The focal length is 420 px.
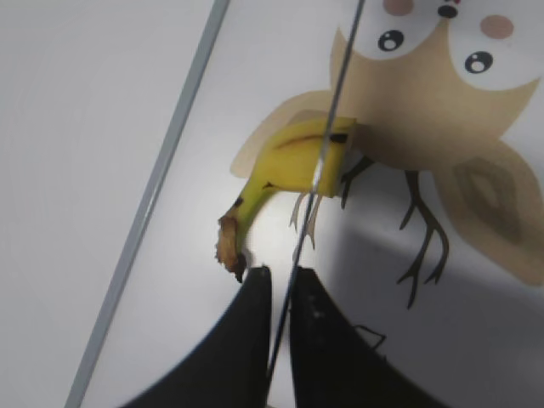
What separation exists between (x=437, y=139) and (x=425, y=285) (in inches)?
2.56

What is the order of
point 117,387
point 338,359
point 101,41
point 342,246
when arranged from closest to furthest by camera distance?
1. point 338,359
2. point 342,246
3. point 117,387
4. point 101,41

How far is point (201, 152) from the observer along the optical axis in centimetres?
21.6

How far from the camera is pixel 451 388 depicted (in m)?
0.179

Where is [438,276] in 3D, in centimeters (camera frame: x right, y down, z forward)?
(7.2, 3.7, 18.4)

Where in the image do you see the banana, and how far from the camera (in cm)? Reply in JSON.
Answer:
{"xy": [289, 156], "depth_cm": 17.5}

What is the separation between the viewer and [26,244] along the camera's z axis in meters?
0.237

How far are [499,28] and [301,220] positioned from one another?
124mm

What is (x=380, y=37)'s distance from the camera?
199 mm

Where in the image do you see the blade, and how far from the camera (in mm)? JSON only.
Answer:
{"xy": [328, 128], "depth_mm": 174}

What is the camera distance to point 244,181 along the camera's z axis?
209 millimetres

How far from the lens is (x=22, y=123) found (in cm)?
24.5

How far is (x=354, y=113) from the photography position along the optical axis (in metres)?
0.199

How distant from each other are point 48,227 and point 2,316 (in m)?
0.057

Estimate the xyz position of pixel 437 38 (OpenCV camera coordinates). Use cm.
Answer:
(7.5, -7.0, 19.3)

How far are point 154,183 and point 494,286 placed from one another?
16.9 cm

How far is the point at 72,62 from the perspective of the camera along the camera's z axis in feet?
0.787

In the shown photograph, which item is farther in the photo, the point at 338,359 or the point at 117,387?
the point at 117,387

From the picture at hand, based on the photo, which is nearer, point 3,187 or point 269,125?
point 269,125
